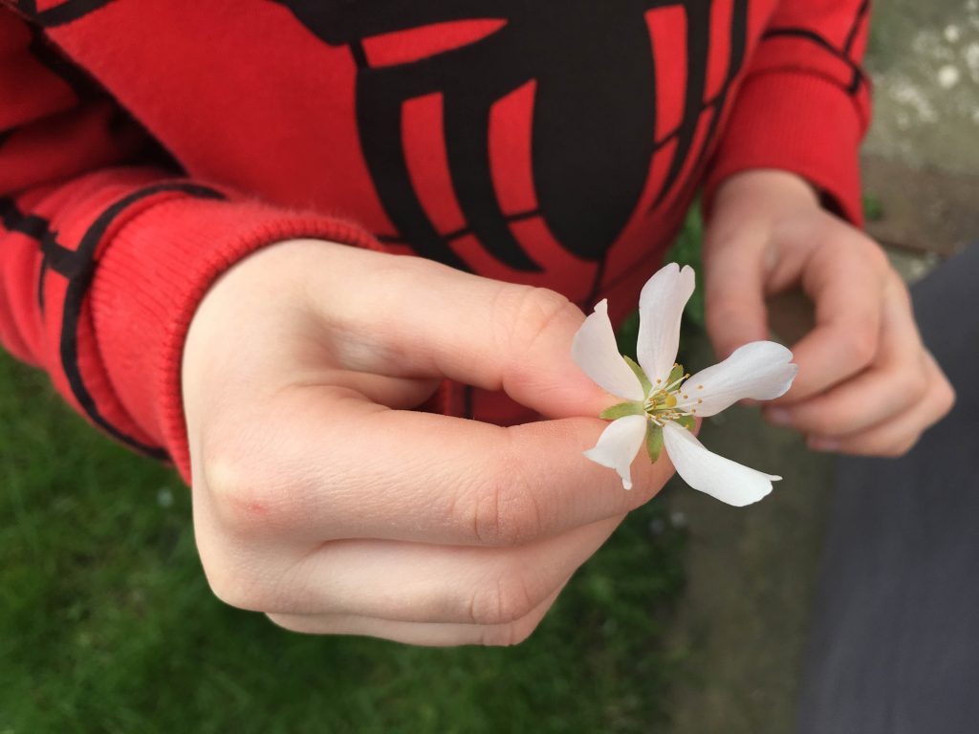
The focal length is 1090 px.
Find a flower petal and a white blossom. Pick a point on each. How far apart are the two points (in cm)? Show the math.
Flower petal: at (740, 378), depth ~ 17.4 cm
White blossom: at (676, 391), depth ~ 18.1 cm
Difference in the image plane ~ 0.9 cm
Depth difference = 18.1 - 17.4 = 0.7 cm
Straight-line distance = sqrt(difference in the image plane**2 + depth difference**2) = sqrt(0.9**2 + 0.7**2) = 1.1 cm
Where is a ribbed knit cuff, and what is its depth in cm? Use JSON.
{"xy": [172, 294], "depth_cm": 18.7}
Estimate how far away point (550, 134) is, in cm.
23.4
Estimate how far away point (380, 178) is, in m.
0.231
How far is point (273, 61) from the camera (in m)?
0.207
